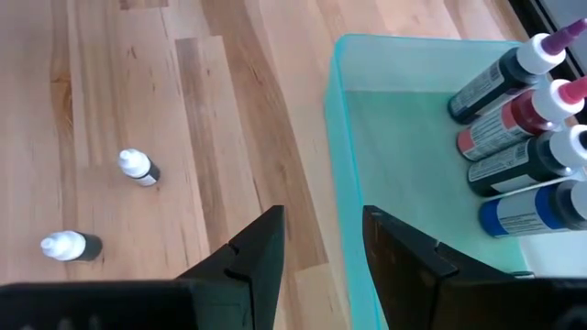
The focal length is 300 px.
the scattered bottles @ (x=138, y=167) range from camera = 20.3 cm
depth reading for pixel (x=146, y=229) = 22.3 cm
pixel (x=359, y=136) distance from viewpoint = 27.8 cm
